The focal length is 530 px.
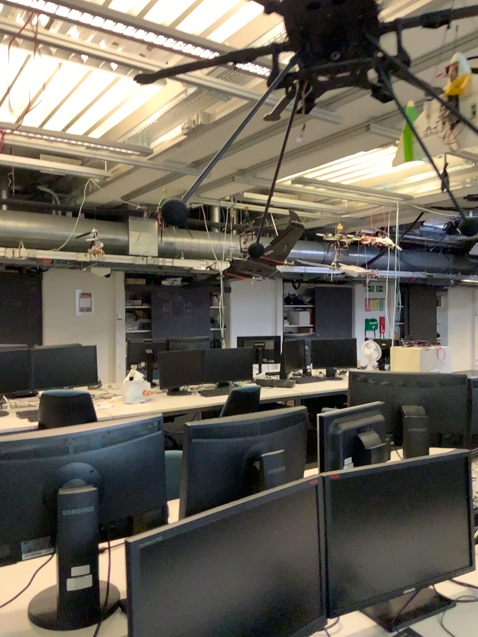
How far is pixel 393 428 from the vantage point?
239 cm

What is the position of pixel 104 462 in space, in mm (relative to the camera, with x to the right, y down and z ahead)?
(-392, 423, 1533)

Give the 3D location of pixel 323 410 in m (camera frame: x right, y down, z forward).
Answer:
(0.32, 0.36, 2.05)

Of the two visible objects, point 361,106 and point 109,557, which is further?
point 361,106

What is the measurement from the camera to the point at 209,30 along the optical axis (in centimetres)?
288

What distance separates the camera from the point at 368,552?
1431mm

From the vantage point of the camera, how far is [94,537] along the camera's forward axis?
1429 millimetres

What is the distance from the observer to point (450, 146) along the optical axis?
1508mm

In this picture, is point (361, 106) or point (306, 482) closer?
point (306, 482)

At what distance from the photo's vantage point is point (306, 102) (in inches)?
54.6

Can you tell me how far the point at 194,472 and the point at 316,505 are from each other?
0.49 metres

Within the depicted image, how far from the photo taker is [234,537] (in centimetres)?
116

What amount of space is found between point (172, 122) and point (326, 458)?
312cm

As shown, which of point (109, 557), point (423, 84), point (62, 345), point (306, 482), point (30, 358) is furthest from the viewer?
point (62, 345)

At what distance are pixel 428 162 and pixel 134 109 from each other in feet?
9.86

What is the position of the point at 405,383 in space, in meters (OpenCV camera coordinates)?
(0.79, 0.32, 2.51)

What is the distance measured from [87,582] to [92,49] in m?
2.26

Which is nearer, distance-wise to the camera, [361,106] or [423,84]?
[423,84]

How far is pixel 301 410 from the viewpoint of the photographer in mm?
2027

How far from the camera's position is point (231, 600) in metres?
1.14

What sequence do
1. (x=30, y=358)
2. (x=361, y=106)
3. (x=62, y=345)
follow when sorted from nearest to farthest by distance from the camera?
(x=361, y=106), (x=30, y=358), (x=62, y=345)

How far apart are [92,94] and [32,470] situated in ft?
10.7

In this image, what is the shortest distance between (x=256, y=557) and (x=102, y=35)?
2314mm
